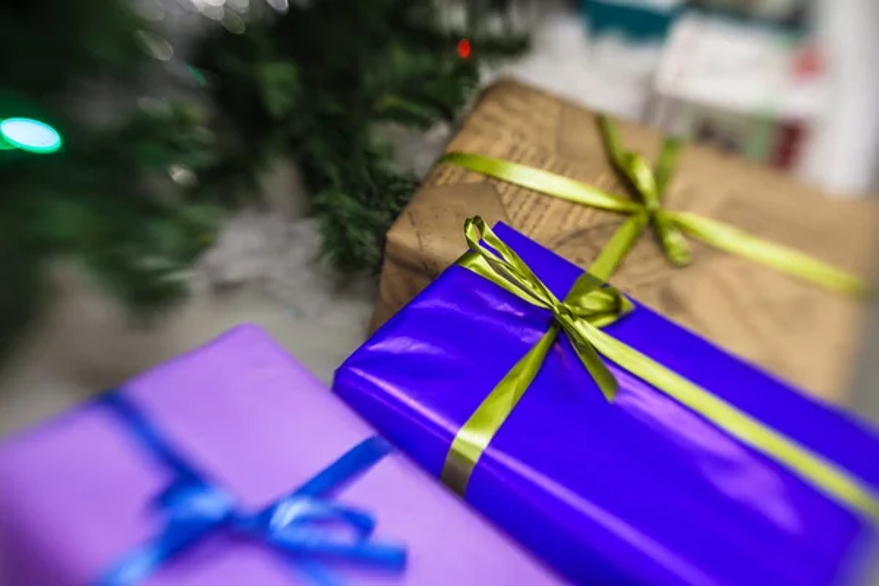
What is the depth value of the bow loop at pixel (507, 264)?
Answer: about 57.8 centimetres
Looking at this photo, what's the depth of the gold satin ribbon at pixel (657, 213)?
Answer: about 65.4 centimetres
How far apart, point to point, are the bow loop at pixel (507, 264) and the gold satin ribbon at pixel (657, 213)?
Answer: about 12.2 centimetres
